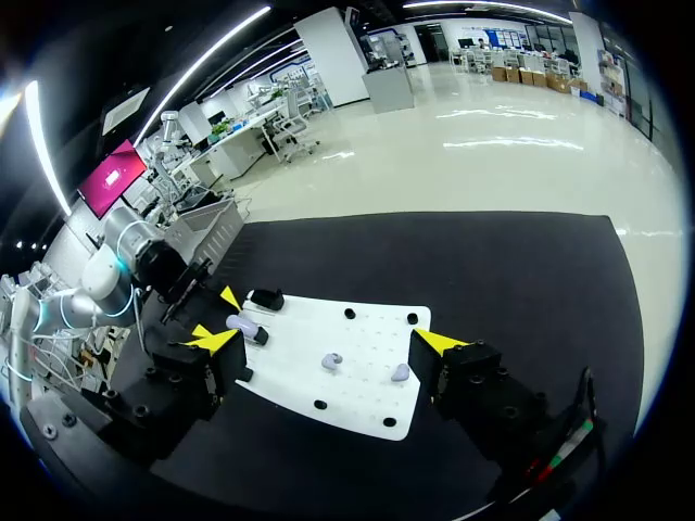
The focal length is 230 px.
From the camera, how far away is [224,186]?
3774mm

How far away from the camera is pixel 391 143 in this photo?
236.4 cm

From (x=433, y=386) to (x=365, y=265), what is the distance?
26.0 cm

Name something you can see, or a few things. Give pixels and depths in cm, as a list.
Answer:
- earbuds [331, 360]: 25.1 cm

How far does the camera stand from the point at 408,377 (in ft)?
0.686

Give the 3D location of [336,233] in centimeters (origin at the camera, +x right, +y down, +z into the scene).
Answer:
(0.3, -3.6, 41.5)

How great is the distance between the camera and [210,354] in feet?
0.250

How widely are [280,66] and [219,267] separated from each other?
6.686 metres

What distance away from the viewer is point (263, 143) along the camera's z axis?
12.630 feet

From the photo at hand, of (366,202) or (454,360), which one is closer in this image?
(454,360)

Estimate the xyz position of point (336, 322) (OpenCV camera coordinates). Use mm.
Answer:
(2, 90, 290)

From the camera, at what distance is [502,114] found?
6.688 feet

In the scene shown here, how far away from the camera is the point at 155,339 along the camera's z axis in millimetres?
412

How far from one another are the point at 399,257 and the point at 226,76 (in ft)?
23.324

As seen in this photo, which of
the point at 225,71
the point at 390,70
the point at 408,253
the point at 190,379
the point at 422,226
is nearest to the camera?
the point at 190,379

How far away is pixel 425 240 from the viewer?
0.328m

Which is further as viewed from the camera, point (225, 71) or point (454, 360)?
point (225, 71)

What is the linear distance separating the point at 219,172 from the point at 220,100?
10.144 feet
